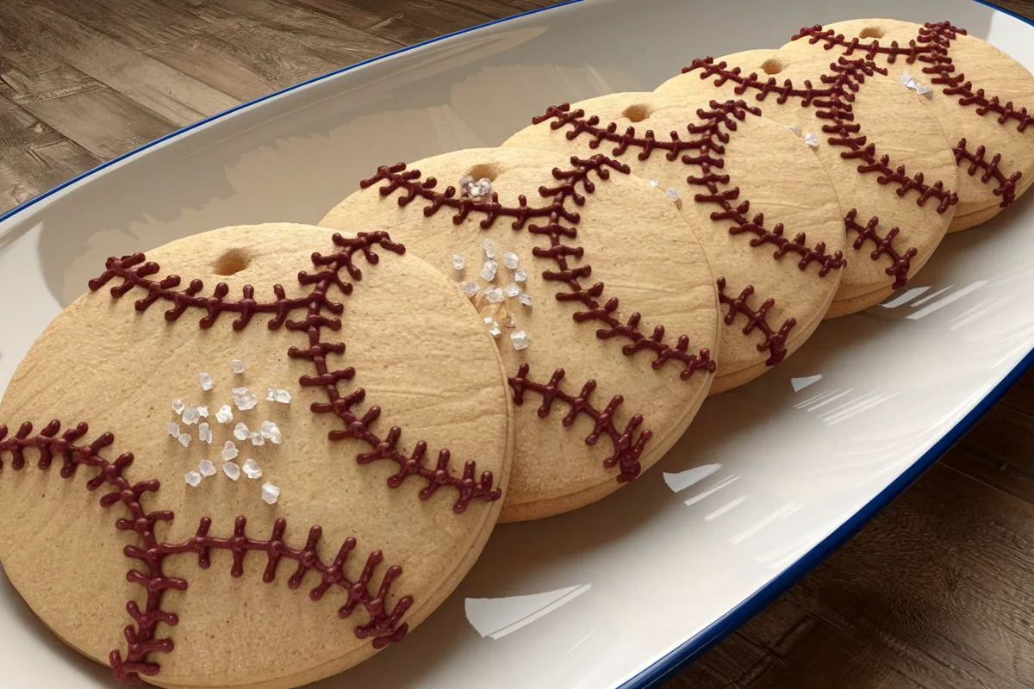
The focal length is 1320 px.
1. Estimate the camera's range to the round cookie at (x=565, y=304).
Maybe 21.8 cm.
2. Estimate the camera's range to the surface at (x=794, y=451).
Maybe 22.7 cm.
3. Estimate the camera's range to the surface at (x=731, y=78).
Maybe 27.4 cm.
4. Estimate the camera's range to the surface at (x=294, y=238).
Maybe 21.8 cm.
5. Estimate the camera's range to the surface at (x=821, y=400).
Maybe 23.6 cm.
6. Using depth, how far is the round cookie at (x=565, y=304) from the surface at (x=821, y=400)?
Looks like 5.2 cm.
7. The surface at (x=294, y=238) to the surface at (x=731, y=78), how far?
My estimate is 10.5 cm.
